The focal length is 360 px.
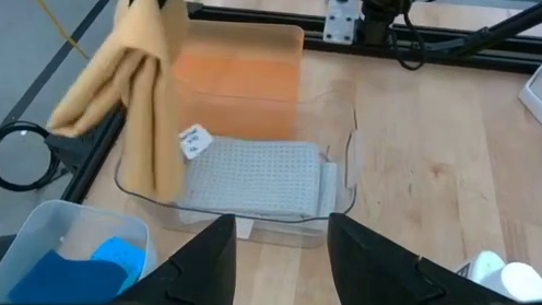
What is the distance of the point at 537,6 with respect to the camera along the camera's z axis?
0.534 m

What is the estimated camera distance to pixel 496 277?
240mm

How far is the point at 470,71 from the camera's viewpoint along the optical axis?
0.606 metres

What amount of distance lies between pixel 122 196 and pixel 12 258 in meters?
0.147

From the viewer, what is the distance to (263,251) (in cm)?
42.1

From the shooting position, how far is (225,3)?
70.5 centimetres

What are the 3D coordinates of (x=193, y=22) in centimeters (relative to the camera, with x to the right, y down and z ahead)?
(-13.0, -21.8, 59.1)

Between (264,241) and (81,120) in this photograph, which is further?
(264,241)

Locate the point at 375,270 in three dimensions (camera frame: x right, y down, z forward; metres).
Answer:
(0.022, 0.025, 0.075)

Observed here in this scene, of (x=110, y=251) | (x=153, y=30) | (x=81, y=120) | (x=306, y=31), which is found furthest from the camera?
(x=306, y=31)

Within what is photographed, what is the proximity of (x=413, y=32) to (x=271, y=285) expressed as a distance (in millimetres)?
479

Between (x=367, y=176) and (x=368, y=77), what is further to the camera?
(x=368, y=77)

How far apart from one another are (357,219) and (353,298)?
376 mm

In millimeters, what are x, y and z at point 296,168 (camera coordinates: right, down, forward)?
(30, 20, 428)

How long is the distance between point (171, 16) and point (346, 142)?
0.306 m

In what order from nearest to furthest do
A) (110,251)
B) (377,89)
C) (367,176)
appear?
(110,251)
(367,176)
(377,89)

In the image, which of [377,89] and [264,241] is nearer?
[264,241]

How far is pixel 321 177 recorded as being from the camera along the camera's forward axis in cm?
44.2

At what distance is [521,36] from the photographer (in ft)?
2.060

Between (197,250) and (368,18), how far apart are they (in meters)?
0.597

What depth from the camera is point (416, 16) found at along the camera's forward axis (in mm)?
681

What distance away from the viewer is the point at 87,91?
0.270 metres

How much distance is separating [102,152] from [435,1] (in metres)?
0.672
